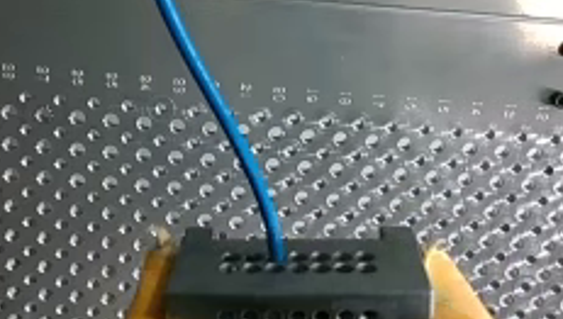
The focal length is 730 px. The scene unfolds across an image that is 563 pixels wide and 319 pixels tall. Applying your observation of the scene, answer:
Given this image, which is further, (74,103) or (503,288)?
(503,288)

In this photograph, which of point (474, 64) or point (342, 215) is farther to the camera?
point (342, 215)

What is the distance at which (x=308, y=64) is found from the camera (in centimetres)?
43.4

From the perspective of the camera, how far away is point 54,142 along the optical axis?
44.8 centimetres

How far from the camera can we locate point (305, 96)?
0.440 metres

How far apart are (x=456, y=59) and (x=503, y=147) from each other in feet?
0.210

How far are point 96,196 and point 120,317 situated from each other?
85 mm

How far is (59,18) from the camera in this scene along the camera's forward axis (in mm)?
427

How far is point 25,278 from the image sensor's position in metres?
0.476

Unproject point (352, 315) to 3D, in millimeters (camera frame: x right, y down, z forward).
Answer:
(11, 24, 111)

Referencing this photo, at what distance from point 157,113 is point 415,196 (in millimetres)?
168

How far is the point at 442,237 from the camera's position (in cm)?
46.7

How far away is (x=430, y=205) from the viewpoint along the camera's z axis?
1.519 feet

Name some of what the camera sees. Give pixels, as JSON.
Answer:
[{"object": "grey connector", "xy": [298, 283]}]

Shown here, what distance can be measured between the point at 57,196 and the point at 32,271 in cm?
5.5

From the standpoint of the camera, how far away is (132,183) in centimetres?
45.6

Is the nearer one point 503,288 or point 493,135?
point 493,135

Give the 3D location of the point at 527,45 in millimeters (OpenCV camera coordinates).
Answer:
(144, -67, 431)
